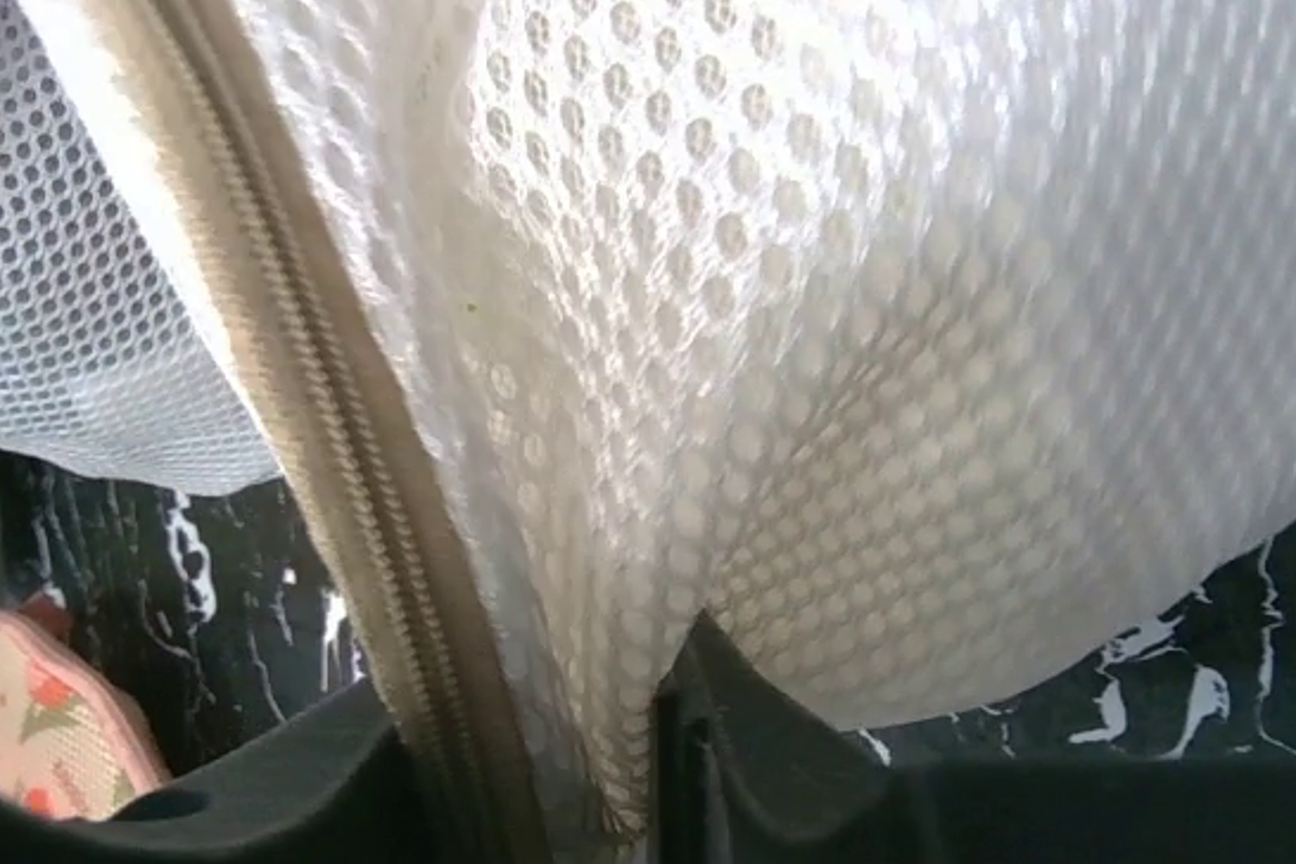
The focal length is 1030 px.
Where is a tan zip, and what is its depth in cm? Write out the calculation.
Pixel: (321, 390)
Opposite edges: (260, 423), (389, 368)
Size in the image = sqrt((389 - 260)^2 + (423 - 368)^2) = 140 px
Real size: about 1.1 cm
Distance = focal length * real size / size in the image = 1030 * 1.1 / 140 = 8.1 cm
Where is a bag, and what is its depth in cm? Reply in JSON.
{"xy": [810, 276], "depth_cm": 9.0}
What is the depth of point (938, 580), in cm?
11.6
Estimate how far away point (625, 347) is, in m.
0.092
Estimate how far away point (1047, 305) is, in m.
0.102
